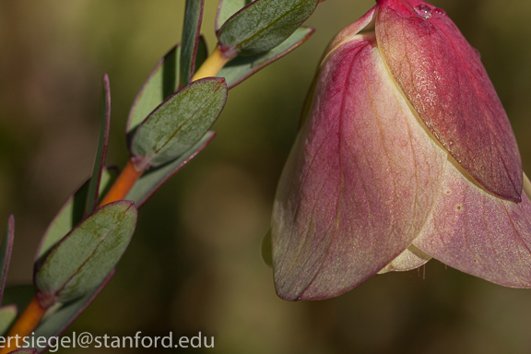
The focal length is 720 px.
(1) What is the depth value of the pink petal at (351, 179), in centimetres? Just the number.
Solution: 9.9
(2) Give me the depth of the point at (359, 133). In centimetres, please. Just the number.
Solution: 9.9
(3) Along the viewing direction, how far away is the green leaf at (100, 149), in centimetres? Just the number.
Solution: 10.2
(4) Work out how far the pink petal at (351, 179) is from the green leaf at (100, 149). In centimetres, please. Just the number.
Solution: 3.6
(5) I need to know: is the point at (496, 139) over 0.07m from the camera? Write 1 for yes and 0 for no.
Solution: 1
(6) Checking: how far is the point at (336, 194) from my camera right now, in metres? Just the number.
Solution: 0.100
